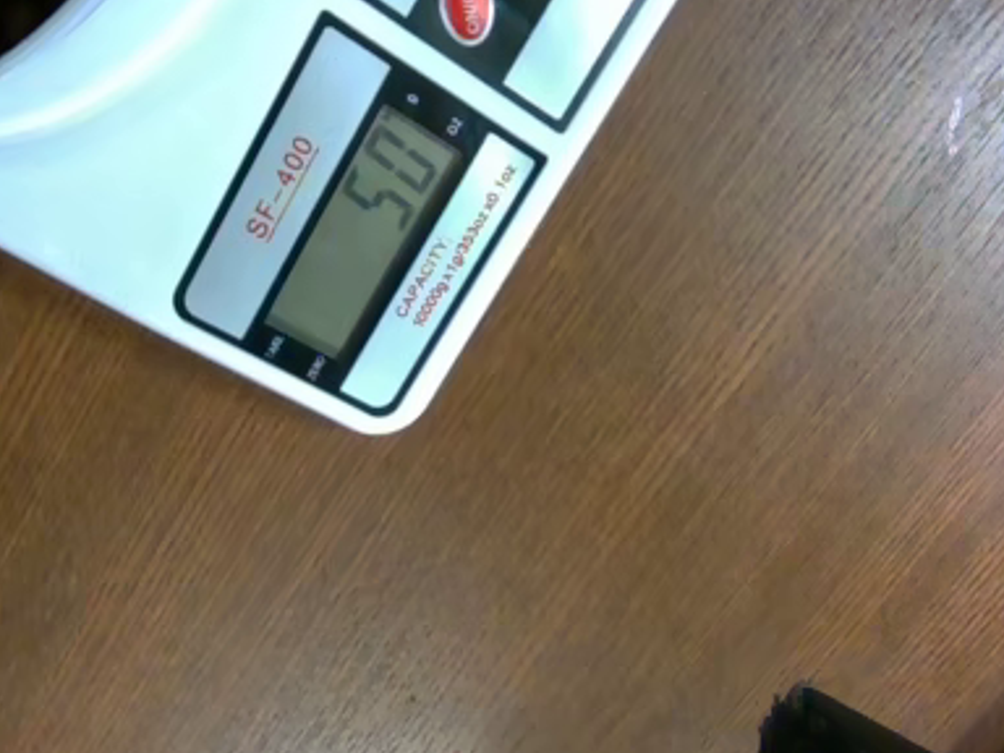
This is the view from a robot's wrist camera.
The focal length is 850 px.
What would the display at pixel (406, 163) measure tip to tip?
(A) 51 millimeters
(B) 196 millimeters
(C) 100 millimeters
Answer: (A)
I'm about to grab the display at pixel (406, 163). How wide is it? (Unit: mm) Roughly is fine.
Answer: 18 millimeters
